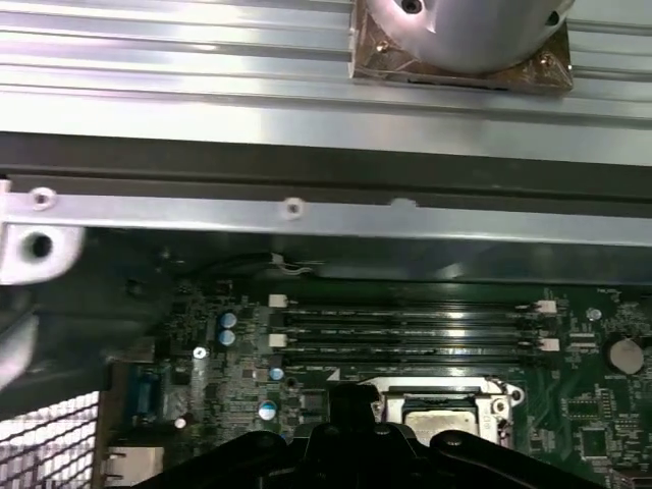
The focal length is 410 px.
> Which is more close to camera, the cpu seen at [440, 420] or pixel [611, 141]?
That's the cpu seen at [440, 420].
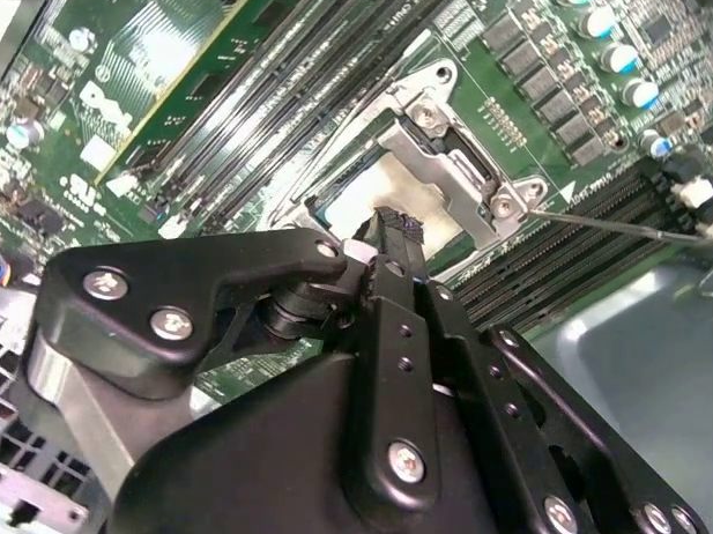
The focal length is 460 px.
> Which is more close to camera, pixel [202, 509] or pixel [195, 199]?
That's pixel [202, 509].
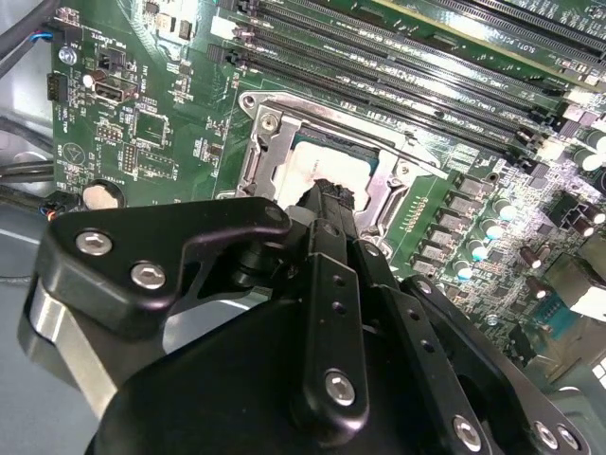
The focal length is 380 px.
> Which is more close to camera, pixel [365, 25] or pixel [425, 214]?
That's pixel [365, 25].
